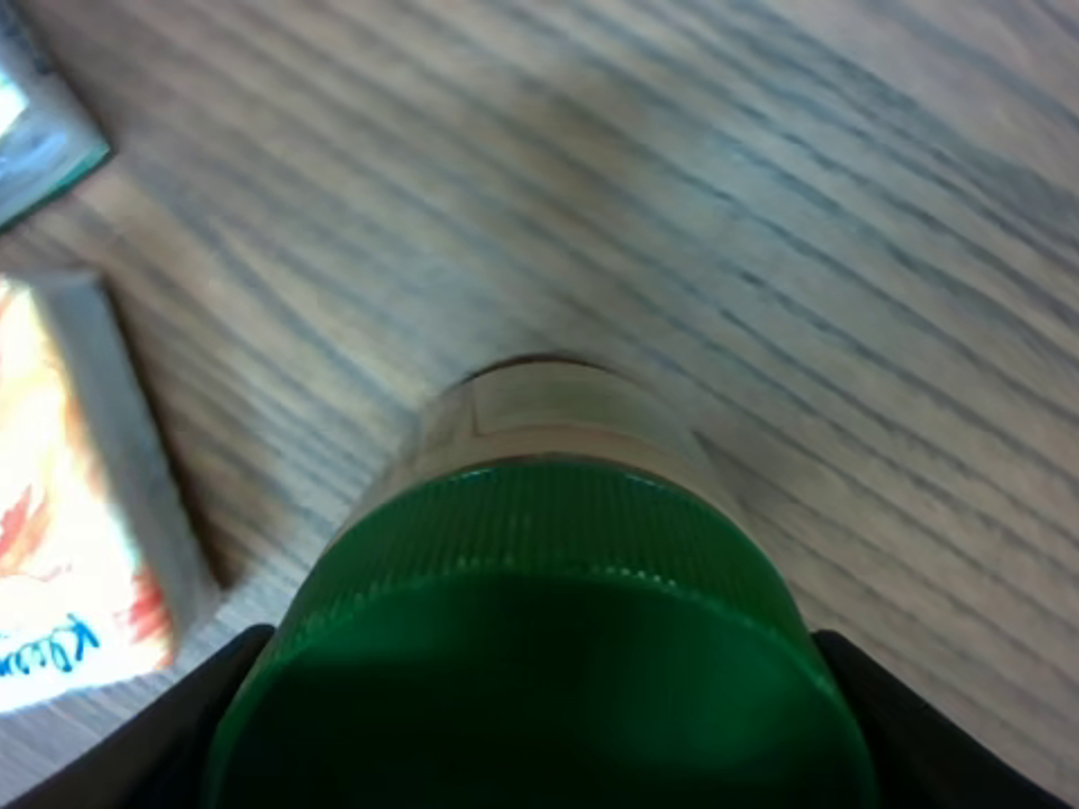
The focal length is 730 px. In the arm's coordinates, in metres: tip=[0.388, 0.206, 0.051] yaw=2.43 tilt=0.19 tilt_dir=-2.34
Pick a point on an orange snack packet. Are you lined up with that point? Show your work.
Orange snack packet: pixel (25, 562)
Where the gripper would land: (559, 504)
Gap right in the image ≈ -0.094 m
Gap up in the image ≈ -0.002 m
Image right, in the arm's axes = (cos(yaw), sin(yaw)) = (cos(2.43), sin(2.43)) = (-0.757, 0.653)
Image up, in the arm's axes = (-sin(yaw), cos(yaw)) = (-0.653, -0.757)
Move = gap right · image right + gap up · image up = -0.094 · (-0.757, 0.653) + (-0.002) · (-0.653, -0.757) = (0.072, -0.060) m
New position = tip + move = (0.388, 0.206) + (0.072, -0.060) = (0.460, 0.146) m
Distance to move = √(0.072² + (-0.060)²) = 0.094 m
Lined up (within 0.02 m)? 0.094 ≥ 0.02, so no
